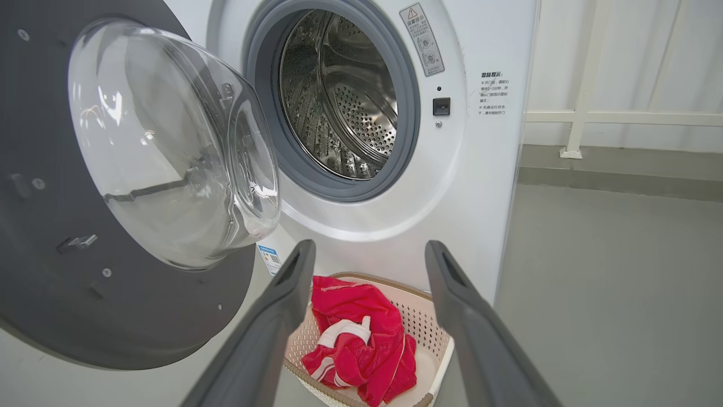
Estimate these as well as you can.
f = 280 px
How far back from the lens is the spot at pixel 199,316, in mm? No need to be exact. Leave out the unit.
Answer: 315
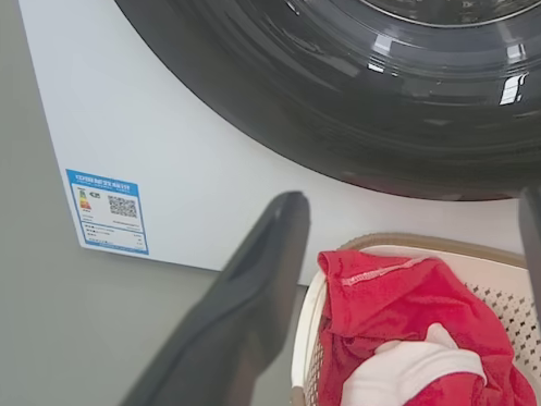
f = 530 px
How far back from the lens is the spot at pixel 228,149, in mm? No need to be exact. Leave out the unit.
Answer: 512
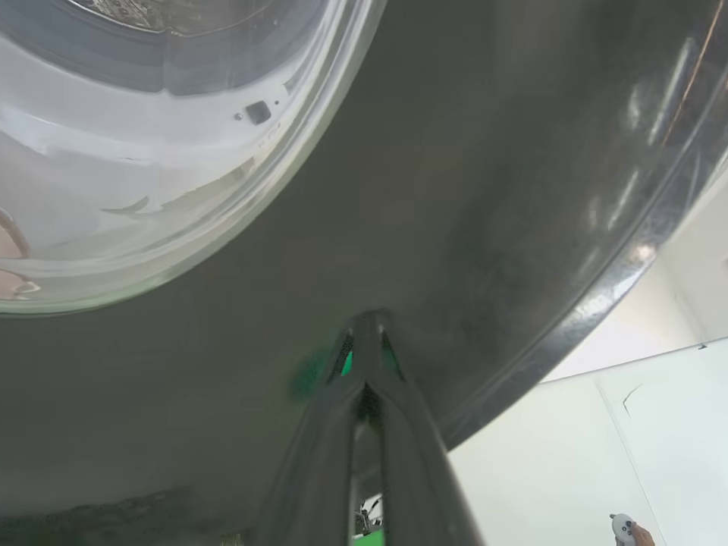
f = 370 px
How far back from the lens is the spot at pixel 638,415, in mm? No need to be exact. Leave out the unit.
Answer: 1254
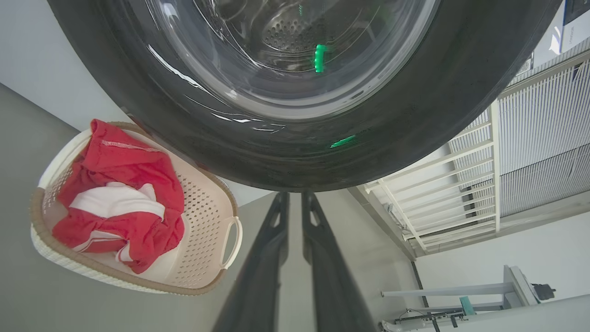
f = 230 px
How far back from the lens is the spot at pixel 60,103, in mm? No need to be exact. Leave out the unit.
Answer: 357
